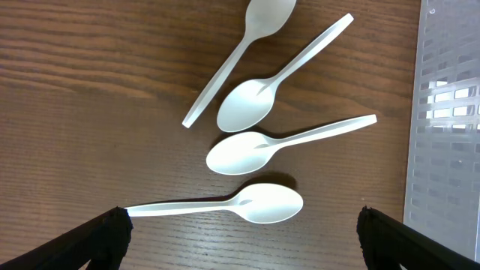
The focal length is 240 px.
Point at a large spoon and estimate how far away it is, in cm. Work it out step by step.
Pixel: (265, 203)
Endpoints: (154, 203), (302, 203)
Size in pixels = 302 − 154 = 148 px
Physical size ≈ 13.9 cm
Distance = focal length × physical size / size in pixels = 240 × 13.9 / 148 = 22.5 cm
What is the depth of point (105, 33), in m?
0.228
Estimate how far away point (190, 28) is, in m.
0.230
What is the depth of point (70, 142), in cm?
22.8
